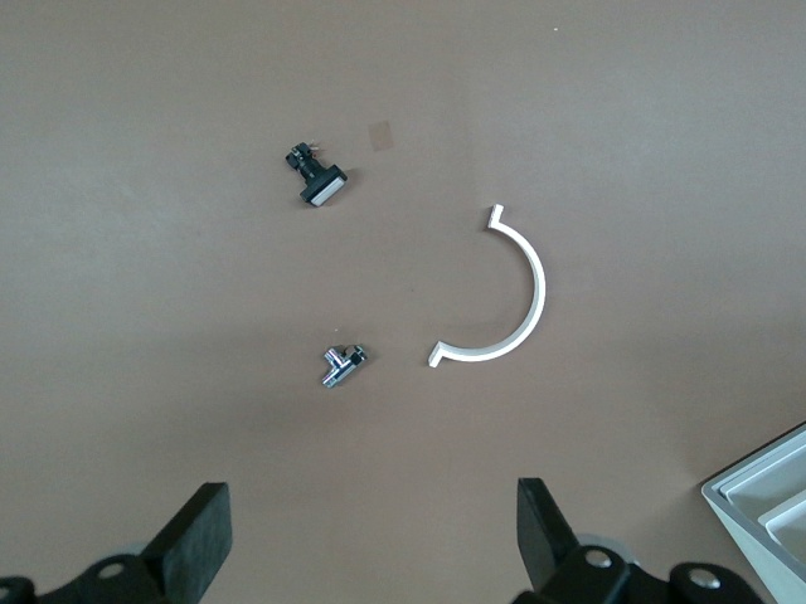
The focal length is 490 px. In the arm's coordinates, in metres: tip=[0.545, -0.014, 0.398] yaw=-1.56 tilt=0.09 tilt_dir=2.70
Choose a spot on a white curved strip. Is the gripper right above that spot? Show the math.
White curved strip: at (443, 351)
Going straight down, the gripper lands at: (412, 302)
Error right in the picture ~ 0.035 m
Error up in the picture ~ -0.054 m
Picture right, in the arm's axes = (cos(yaw), sin(yaw)) = (cos(-1.56), sin(-1.56)) = (0.011, -1.000)
Picture up, in the arm's axes = (-sin(yaw), cos(yaw)) = (1.000, 0.011)
Move = error right * picture right + error up * picture up = 0.035 * (0.011, -1.000) + (-0.054) * (1.000, 0.011) = (-0.054, -0.036) m
Goal = tip + move = (0.545, -0.014) + (-0.054, -0.036) = (0.491, -0.050) m
Distance to move = sqrt((-0.054)**2 + (-0.036)**2) = 0.065 m
Lined up (within 0.02 m)? 0.065 >= 0.02, so no
